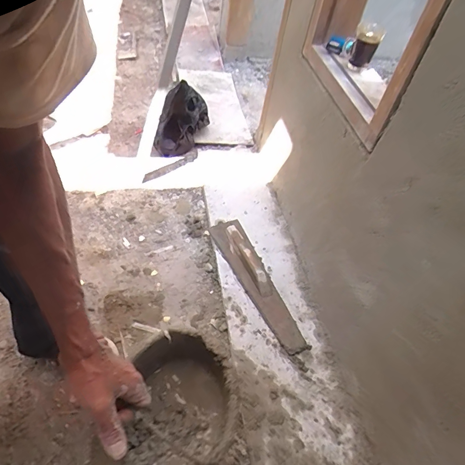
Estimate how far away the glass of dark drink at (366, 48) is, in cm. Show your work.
Endpoints: (374, 23), (353, 66)
Actual size ≈ 12.3 cm
Size in pixels = √((374 − 353)² + (66 − 23)²) = 48 px
Focal length ≈ 360 px
Depth = focal length × actual size / size in pixels = 360 × 12.3 / 48 = 92.2 cm
